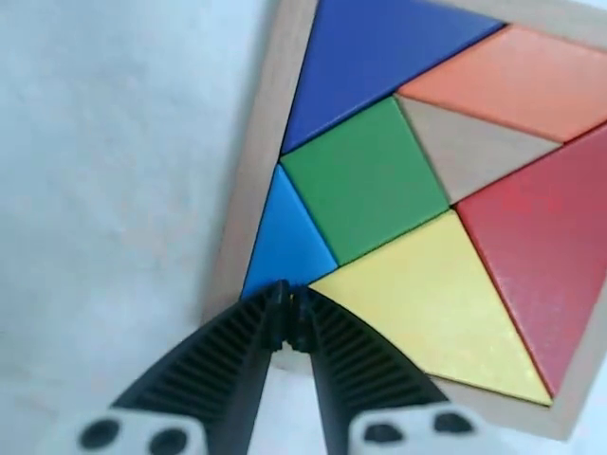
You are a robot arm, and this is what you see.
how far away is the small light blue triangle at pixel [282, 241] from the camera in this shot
0.125 metres
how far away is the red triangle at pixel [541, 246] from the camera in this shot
0.126 metres
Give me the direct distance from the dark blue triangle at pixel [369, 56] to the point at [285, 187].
0.042 metres
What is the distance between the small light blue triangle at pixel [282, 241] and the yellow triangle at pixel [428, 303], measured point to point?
0.048 metres
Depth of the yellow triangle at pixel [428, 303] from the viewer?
0.130 metres
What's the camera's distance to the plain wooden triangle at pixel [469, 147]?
0.119 metres
